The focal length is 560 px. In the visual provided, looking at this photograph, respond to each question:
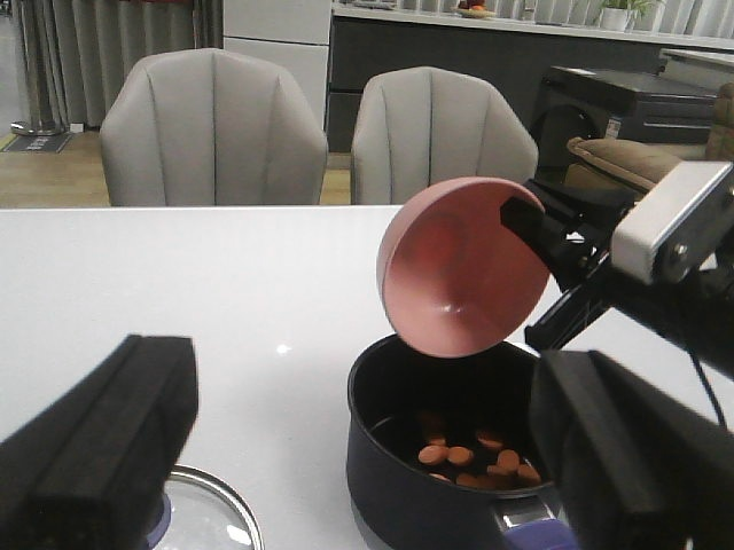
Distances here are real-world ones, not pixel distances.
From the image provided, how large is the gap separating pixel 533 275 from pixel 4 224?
2.332 feet

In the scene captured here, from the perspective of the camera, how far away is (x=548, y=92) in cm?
238.9

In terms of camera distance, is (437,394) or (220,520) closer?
(220,520)

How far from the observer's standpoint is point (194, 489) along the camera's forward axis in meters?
0.413

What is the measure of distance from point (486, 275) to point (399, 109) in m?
1.029

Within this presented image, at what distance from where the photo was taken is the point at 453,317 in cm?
42.8

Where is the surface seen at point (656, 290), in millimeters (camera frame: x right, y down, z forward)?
(157, 22, 308)

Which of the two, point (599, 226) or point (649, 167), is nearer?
point (599, 226)

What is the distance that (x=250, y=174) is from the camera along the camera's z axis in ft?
4.452

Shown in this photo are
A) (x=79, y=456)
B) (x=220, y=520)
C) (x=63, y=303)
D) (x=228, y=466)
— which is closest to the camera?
(x=79, y=456)

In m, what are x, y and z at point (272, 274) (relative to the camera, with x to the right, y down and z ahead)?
(-0.121, 0.032, 0.714)

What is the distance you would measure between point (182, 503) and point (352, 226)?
1.728 feet

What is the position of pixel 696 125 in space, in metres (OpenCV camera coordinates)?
(1.175, -0.444, 2.028)

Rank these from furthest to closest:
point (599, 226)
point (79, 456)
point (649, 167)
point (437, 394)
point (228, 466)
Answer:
point (649, 167), point (437, 394), point (228, 466), point (599, 226), point (79, 456)

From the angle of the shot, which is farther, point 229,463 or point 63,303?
point 63,303

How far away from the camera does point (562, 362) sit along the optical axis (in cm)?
9.8

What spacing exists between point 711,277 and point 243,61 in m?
1.223

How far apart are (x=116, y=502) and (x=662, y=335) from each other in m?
0.323

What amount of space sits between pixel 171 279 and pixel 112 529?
644 mm

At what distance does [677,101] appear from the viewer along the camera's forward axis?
197.4cm

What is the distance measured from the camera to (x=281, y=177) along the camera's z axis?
1.334 metres

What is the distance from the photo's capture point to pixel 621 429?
8.4 centimetres

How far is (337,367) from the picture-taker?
0.555 metres
